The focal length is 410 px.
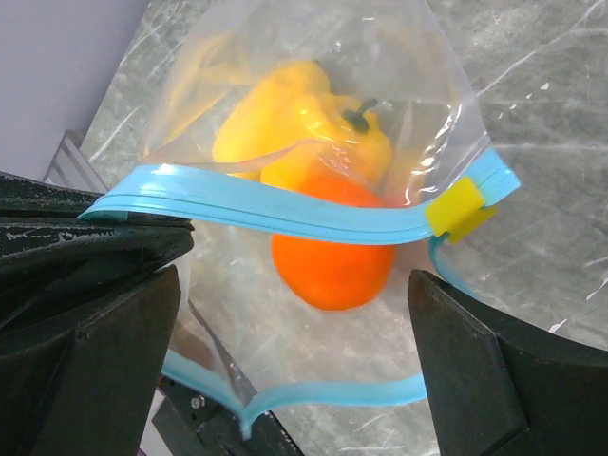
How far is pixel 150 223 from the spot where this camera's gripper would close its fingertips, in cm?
5.3

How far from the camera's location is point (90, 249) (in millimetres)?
109

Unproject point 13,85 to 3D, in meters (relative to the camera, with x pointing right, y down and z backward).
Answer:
(-0.318, -0.157, -0.451)

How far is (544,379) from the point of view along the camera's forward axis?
0.206 feet

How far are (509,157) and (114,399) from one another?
0.847 feet

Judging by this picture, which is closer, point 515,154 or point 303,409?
point 515,154

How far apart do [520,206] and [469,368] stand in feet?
0.659

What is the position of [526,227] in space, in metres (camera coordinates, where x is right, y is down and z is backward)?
(0.141, 0.000, -0.257)

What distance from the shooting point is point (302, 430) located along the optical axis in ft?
1.110

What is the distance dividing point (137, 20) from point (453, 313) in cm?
52.4

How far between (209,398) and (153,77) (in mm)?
340

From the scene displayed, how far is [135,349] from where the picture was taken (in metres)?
0.112

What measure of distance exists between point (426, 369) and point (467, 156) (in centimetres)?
19.2

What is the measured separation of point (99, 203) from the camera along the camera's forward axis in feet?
0.355

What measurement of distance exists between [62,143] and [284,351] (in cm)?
41.0

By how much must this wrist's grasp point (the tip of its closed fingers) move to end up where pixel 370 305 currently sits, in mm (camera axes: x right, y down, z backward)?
(54, 40, -162)

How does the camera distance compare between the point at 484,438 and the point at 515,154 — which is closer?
the point at 484,438

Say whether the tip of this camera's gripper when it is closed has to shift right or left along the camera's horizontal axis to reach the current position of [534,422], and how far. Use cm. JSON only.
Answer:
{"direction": "right", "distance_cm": 4.1}

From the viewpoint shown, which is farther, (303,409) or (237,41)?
(237,41)

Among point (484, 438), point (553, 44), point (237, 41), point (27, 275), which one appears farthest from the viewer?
point (237, 41)

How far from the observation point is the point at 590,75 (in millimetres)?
242

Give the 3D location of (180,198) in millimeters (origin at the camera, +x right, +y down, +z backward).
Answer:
(-32, -8, -106)

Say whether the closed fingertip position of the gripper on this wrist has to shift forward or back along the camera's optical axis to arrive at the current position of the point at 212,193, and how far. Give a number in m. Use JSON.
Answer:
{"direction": "back", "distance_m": 0.040}

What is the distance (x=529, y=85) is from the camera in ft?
0.850

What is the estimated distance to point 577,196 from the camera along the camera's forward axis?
9.60 inches

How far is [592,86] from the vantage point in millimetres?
241

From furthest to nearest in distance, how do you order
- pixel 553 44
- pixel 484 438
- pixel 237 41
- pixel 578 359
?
1. pixel 237 41
2. pixel 553 44
3. pixel 484 438
4. pixel 578 359
